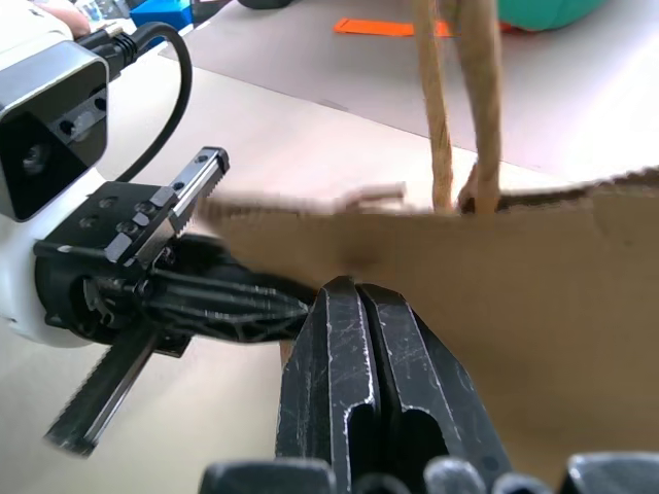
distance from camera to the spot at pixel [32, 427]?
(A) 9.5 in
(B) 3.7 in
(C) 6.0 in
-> A
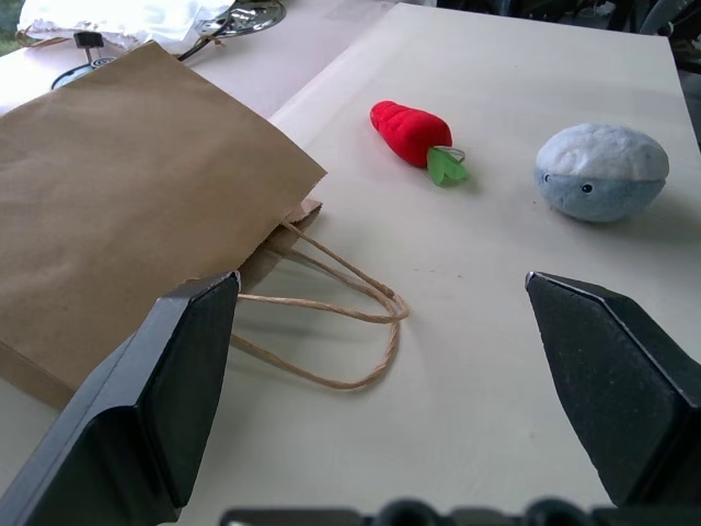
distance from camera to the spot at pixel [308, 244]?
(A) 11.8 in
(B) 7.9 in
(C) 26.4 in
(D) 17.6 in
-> A
